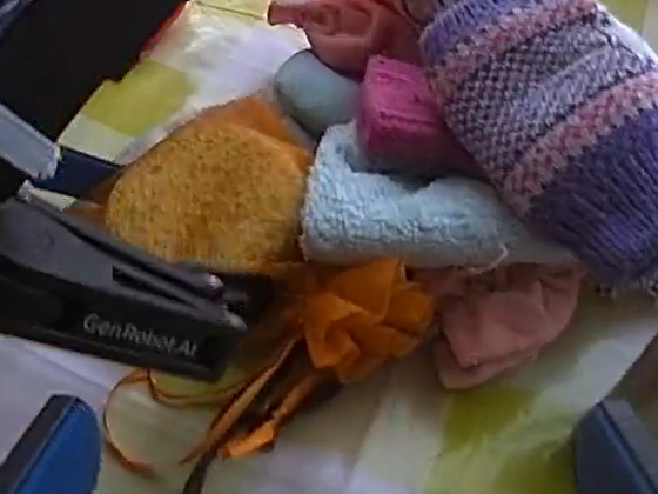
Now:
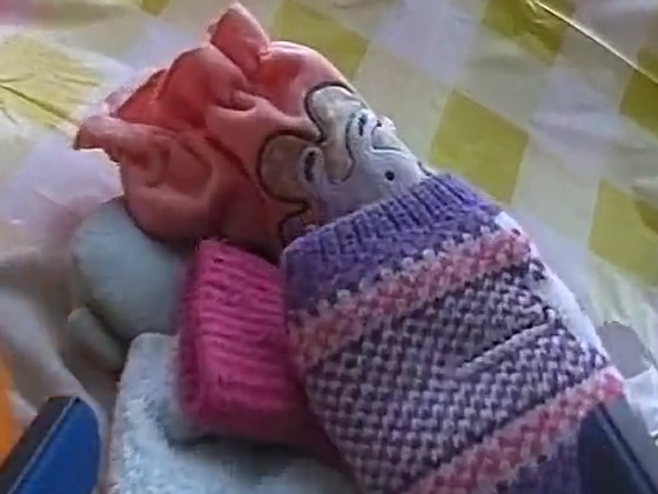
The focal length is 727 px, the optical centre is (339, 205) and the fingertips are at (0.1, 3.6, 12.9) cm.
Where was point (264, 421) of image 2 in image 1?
[418, 142]
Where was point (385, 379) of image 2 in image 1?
[496, 94]
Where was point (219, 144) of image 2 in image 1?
out of view
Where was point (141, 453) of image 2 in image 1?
[329, 168]
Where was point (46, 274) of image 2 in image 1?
[258, 104]
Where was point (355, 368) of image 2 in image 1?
[474, 91]
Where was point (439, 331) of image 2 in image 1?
[532, 60]
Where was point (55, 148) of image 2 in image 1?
[255, 36]
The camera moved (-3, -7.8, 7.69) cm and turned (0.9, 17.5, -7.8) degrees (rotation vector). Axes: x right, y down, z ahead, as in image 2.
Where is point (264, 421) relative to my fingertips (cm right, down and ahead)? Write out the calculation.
Same point in image 1: (418, 142)
Lens distortion: small
Corrected for the turn = (418, 142) rotated by (-0.9, -17.5, 7.8) degrees = (202, 149)
Disparity in y = 149 − 421 = -272 px
Pixels from centre = 149 − 205 = -56 px
Depth = (focal length × move down − pixels from centre × move ahead) / disparity = (727 × (-7.8) − (-56) × 7.69) / (-272) = (-5670.6 − (-430.64)) / (-272) = -5239.96 / (-272) = 19.3 cm
Right of the camera ≈ -2.1 cm
Down from the camera ≈ 5.9 cm
Offset = (right, down, depth) − fingertips = (-2.1, 5.9, 19.3) − (0.1, 3.6, 12.9) = (-2.2, 2.3, 6.4) cm
Would the fingertips close on that exact spot? no
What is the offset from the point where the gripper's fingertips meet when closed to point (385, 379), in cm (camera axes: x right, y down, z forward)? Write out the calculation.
Same point in image 1: (496, 94)
Lens distortion: small
Corrected for the turn = (496, 94) rotated by (-0.9, -17.5, 7.8) degrees = (284, 115)
Disparity in y = 115 − 379 = -264 px
Pixels from centre = 115 − 205 = -90 px
Depth = (focal length × move down − pixels from centre × move ahead) / disparity = (727 × (-7.8) − (-90) × 7.69) / (-264) = (-5670.6 − (-692.1)) / (-264) = -4978.5 / (-264) = 18.9 cm
Right of the camera = (x − centre x) × depth / focal length = (385 − 339) × 18.9 / 727 = 1.2 cm
Down from the camera = (y − centre y) × depth / focal length = (379 − 205) × 18.9 / 727 = 4.5 cm
Offset = (right, down, depth) − fingertips = (1.2, 4.5, 18.9) − (0.1, 3.6, 12.9) = (1.1, 0.9, 6.0) cm
Would the fingertips close on that exact spot? no
